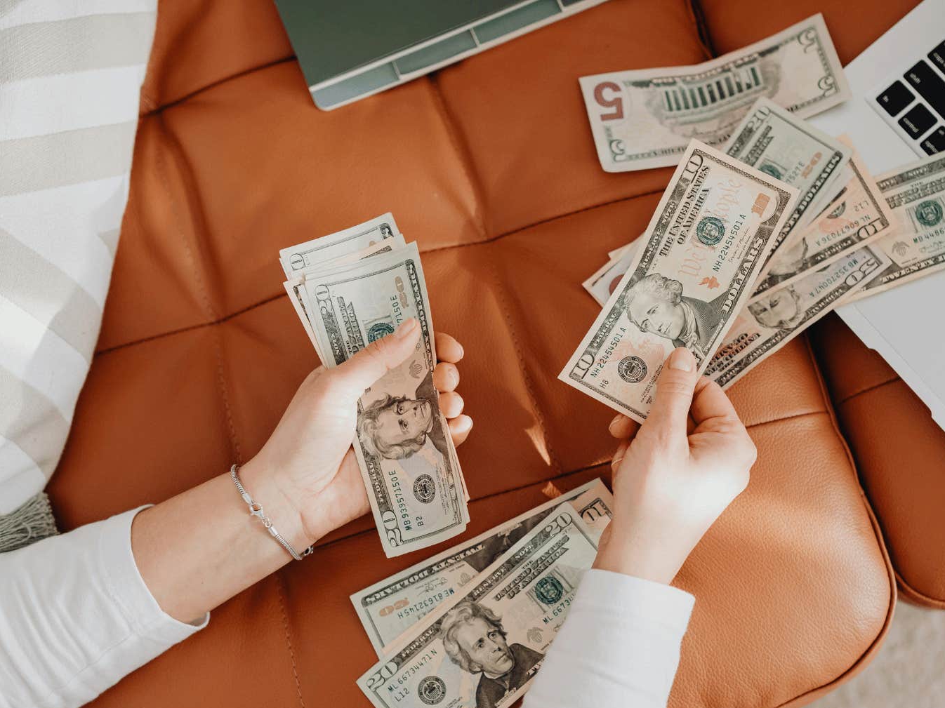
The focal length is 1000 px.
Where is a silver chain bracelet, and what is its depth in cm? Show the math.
Pixel: (263, 516)
Opposite edges: (229, 471), (300, 560)
Size in pixels = √((300 − 229)² + (560 − 471)²) = 114 px
Real size ≈ 6.4 cm
Depth = focal length × real size / size in pixels = 1000 × 6.4 / 114 = 56.1 cm
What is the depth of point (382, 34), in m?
0.62
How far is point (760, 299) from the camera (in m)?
0.60
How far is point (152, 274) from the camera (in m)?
0.62
